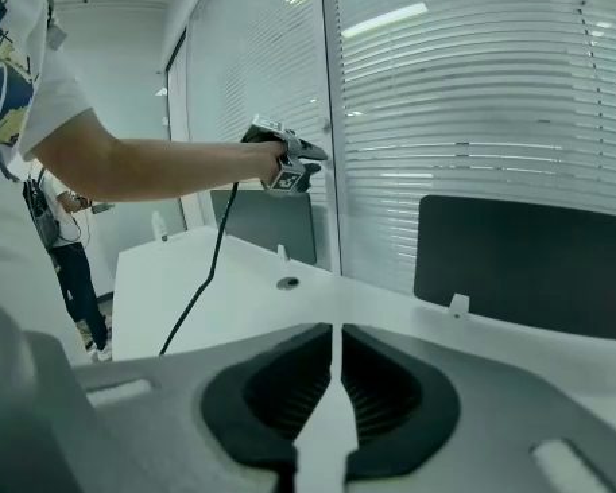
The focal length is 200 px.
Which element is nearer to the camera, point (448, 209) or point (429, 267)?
point (448, 209)

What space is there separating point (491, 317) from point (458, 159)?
12.75 inches

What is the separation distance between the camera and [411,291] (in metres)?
0.456

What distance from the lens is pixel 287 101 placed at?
0.538 meters

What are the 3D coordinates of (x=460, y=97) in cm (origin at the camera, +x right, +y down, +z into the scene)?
(27.4, -27.0, 24.9)

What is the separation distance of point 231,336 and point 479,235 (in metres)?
0.536

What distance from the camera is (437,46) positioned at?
0.230 metres

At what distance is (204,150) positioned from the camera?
0.266 metres

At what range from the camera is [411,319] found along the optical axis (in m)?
0.387

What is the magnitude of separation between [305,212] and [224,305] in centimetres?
34.3

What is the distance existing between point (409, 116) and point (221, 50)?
1.024 meters

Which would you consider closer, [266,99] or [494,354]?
[494,354]

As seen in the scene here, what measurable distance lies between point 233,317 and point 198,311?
113 mm

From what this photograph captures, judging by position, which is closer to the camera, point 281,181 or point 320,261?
point 281,181

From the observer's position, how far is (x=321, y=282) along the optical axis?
580 millimetres

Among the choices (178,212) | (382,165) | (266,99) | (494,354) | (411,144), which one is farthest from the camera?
(178,212)

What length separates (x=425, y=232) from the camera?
35.6 centimetres

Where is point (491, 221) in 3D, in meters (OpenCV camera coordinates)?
(0.310, -0.035, 0.262)

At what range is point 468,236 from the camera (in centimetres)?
29.8

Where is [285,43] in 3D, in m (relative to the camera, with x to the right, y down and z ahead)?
(-0.096, -0.633, 0.464)

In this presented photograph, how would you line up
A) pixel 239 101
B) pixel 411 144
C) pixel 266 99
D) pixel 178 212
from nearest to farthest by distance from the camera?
pixel 411 144 → pixel 266 99 → pixel 239 101 → pixel 178 212

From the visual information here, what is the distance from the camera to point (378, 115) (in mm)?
377

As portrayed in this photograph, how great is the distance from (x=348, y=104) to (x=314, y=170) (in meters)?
0.186
